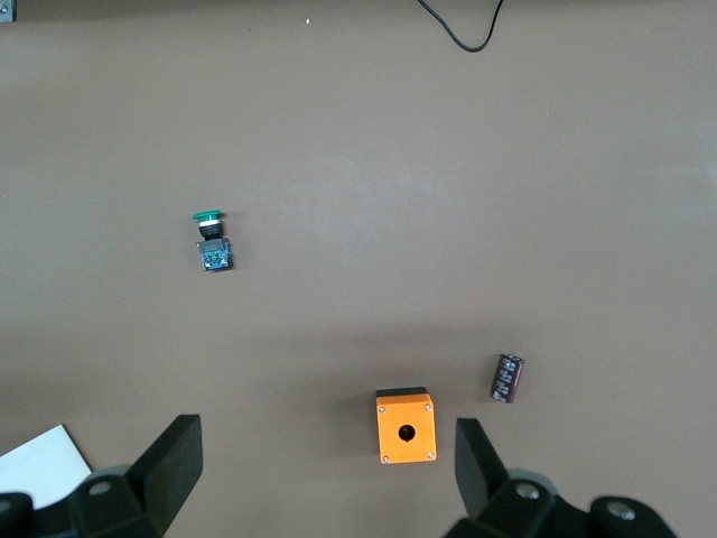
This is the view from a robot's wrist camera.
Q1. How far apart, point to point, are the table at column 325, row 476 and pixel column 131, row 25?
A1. 27.1 inches

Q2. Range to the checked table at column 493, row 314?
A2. not in this picture

